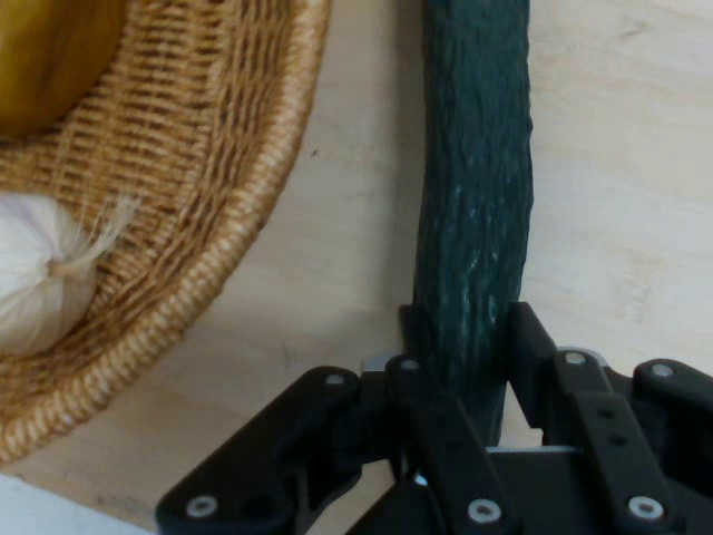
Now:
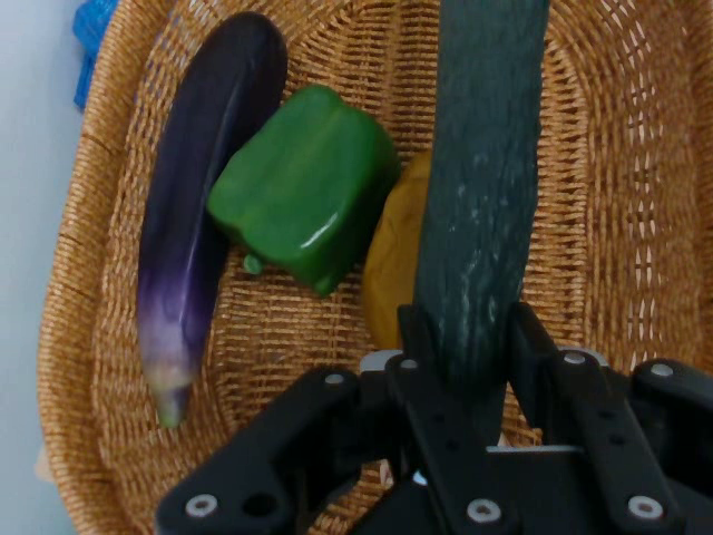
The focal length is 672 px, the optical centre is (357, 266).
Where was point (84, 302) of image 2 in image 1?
out of view
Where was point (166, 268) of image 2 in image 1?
out of view
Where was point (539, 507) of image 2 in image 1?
on the gripper
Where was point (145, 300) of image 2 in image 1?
out of view
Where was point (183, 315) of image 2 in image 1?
out of view
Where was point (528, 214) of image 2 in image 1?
moved
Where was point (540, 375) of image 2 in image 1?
on the gripper
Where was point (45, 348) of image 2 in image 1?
out of view
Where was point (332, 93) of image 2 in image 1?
out of view
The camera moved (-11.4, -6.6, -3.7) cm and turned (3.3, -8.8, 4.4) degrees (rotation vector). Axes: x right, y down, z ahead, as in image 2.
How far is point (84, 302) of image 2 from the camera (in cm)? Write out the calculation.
Same point in image 1: out of view, so can't triangulate
Depth by eye ≈ 28.4 cm
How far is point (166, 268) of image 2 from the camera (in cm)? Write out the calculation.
Same point in image 1: out of view, so can't triangulate
Depth by eye ≈ 29.3 cm
